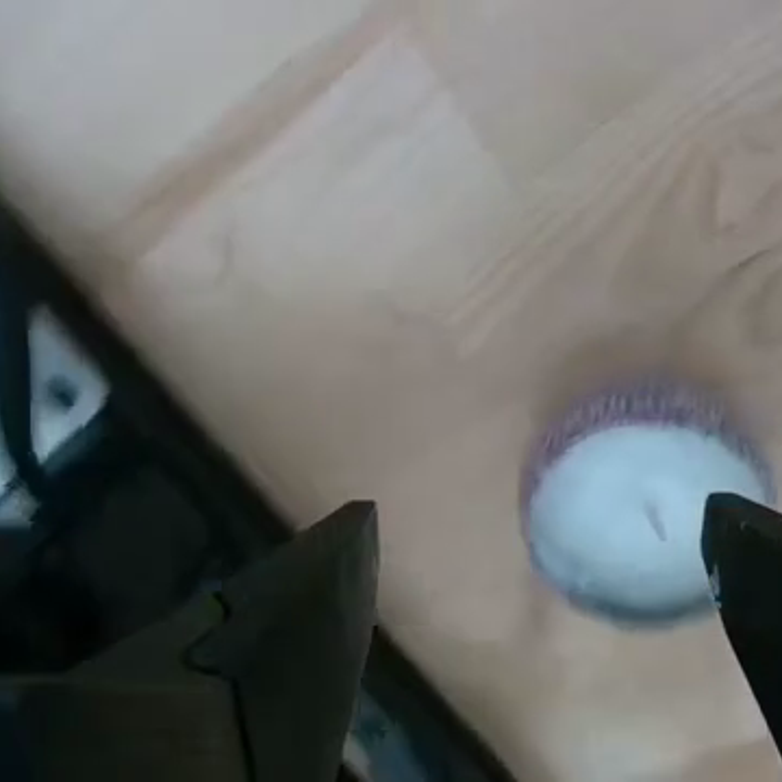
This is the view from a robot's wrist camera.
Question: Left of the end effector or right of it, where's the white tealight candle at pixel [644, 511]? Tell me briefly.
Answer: Right.

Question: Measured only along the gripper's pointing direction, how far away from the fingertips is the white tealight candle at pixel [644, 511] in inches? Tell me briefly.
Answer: About 2.1 inches.

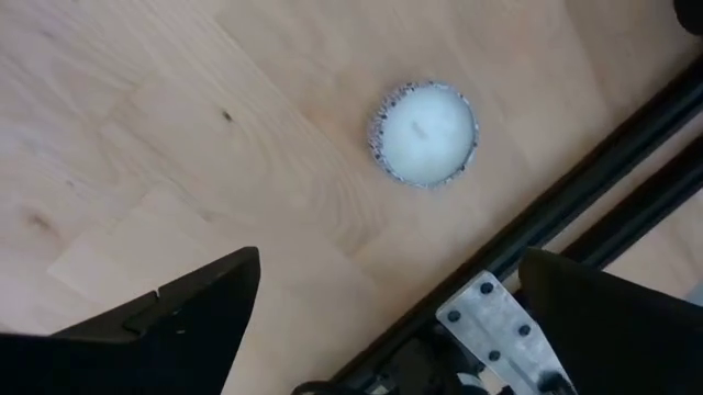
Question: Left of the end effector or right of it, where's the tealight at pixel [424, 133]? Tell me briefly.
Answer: Right.

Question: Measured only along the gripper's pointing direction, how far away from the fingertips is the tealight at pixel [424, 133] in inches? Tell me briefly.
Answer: About 4.2 inches.

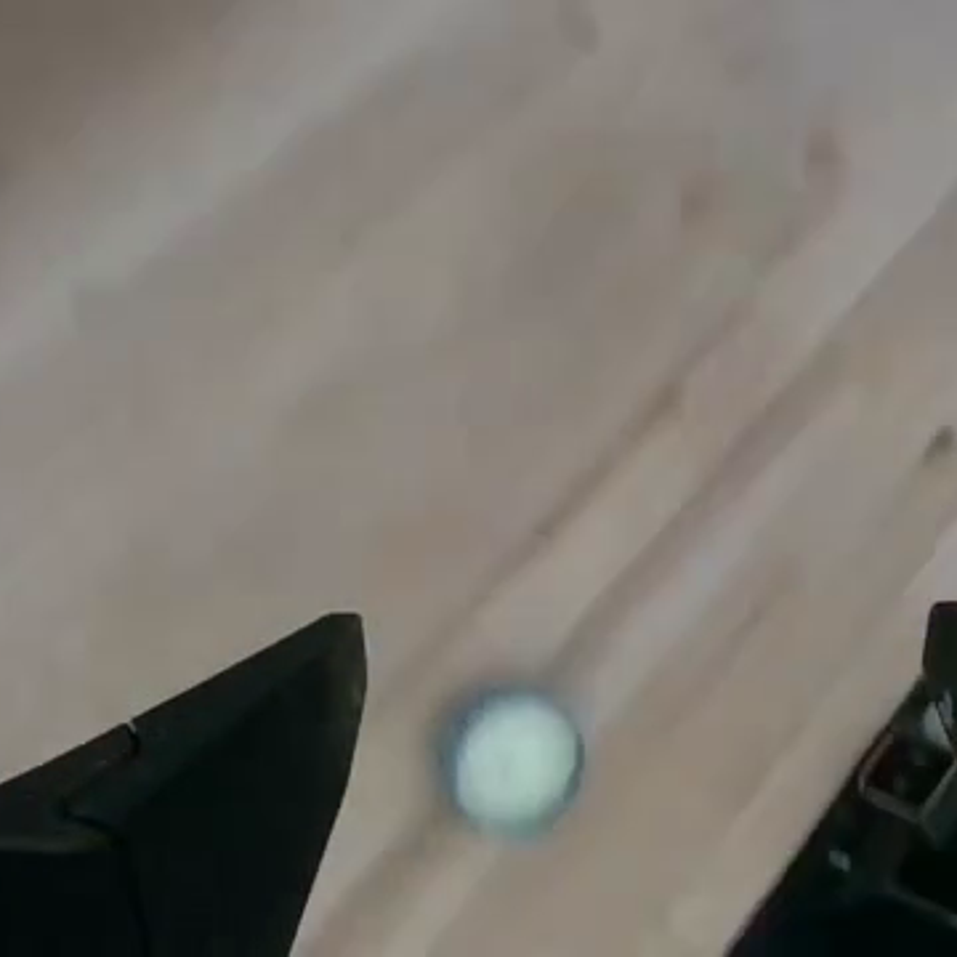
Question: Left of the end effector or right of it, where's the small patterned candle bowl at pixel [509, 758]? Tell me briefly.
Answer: Left.

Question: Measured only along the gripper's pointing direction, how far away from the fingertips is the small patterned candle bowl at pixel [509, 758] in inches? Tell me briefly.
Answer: About 7.8 inches.

